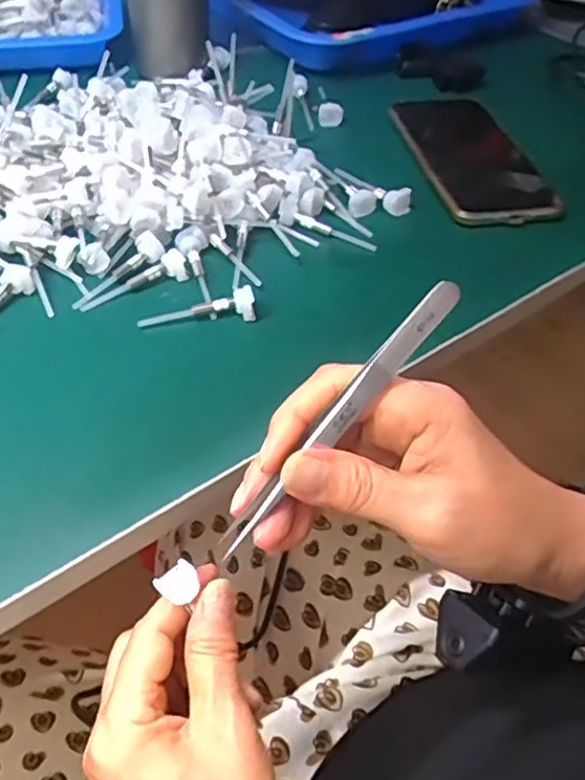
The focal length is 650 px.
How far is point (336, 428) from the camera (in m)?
0.24
